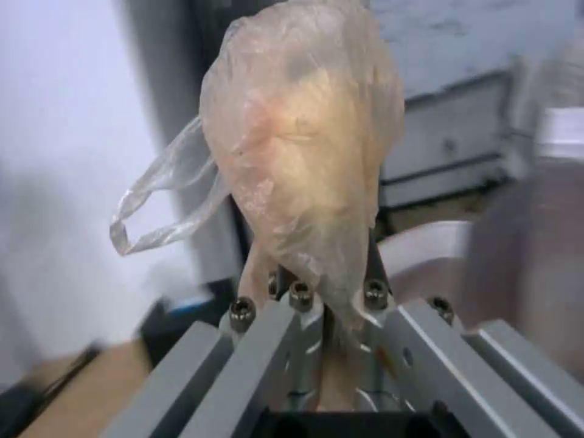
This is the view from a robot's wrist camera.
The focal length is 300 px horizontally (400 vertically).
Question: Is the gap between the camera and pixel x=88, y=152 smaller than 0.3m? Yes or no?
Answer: no

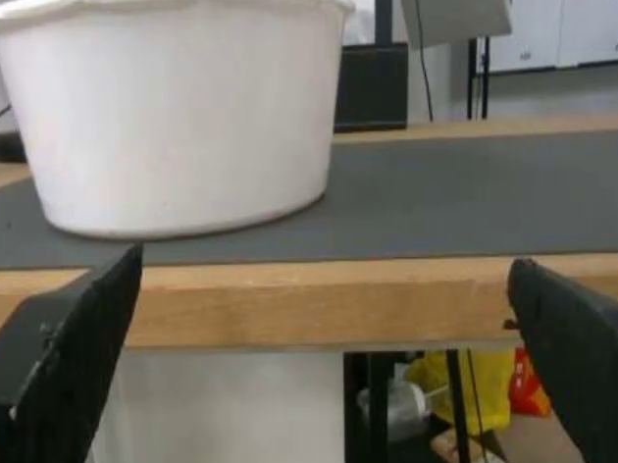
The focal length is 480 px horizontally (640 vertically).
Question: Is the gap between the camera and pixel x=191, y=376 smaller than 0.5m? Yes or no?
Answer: no

